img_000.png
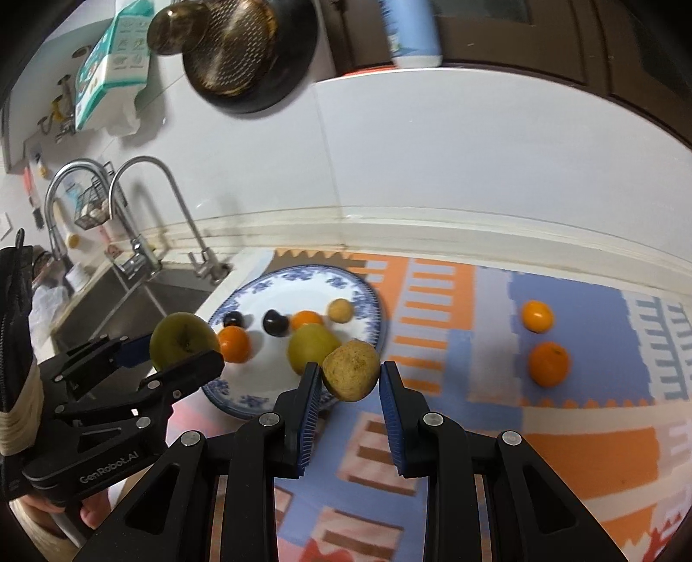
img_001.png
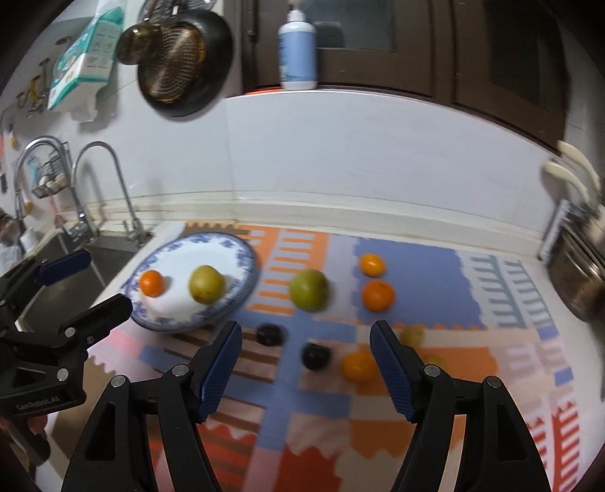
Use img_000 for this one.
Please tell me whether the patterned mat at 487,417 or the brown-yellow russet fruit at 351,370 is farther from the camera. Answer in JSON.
{"estimate": "patterned mat"}
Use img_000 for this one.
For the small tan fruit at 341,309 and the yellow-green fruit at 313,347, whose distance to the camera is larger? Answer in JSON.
{"estimate": "small tan fruit"}
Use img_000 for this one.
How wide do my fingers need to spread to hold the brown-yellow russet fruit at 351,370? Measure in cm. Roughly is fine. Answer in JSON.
{"estimate_cm": 3}
